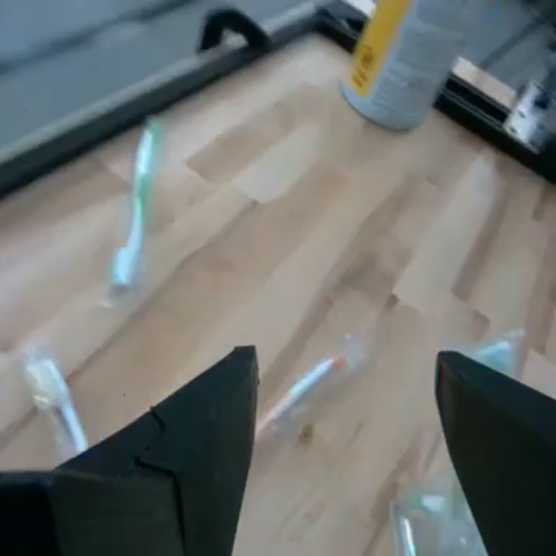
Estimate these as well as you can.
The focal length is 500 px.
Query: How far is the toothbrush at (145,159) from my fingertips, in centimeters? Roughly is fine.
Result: 36 centimeters.
